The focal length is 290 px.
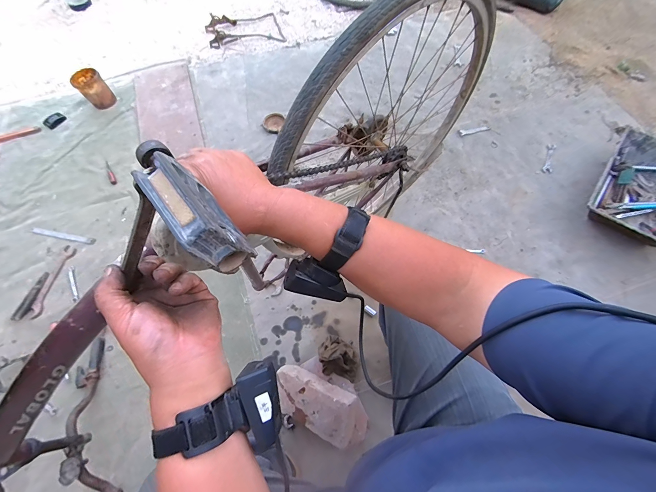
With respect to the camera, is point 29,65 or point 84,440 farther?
point 29,65

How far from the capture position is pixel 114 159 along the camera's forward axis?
47.83 inches

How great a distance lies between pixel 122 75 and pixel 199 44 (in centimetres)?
41.6

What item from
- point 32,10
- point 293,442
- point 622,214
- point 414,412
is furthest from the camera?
point 32,10

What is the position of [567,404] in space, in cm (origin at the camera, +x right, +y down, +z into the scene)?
(16.0, 10.6, 19.5)

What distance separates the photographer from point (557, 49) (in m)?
1.462

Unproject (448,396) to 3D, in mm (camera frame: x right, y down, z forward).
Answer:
(180, 226, 437)

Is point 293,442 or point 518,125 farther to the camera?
point 518,125

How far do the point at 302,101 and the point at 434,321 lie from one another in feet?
1.103

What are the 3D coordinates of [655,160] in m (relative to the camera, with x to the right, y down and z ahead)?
(1.104, -0.288, 0.982)

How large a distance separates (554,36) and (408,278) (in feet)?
6.546

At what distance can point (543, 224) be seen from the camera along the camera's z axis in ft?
3.317

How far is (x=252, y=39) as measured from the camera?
1.579 metres

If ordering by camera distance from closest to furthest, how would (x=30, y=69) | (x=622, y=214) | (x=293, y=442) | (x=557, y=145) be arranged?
(x=293, y=442) → (x=622, y=214) → (x=557, y=145) → (x=30, y=69)

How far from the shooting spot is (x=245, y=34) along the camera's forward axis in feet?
5.211

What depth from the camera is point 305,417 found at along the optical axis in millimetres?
735

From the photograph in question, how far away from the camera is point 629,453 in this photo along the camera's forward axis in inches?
6.29

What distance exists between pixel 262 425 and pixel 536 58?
2.001 m

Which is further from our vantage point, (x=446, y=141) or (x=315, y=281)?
(x=446, y=141)

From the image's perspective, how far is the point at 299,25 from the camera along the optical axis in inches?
64.74

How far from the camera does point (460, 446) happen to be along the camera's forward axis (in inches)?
10.08

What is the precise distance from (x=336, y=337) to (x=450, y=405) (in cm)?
47.0

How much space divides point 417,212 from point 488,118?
611 millimetres
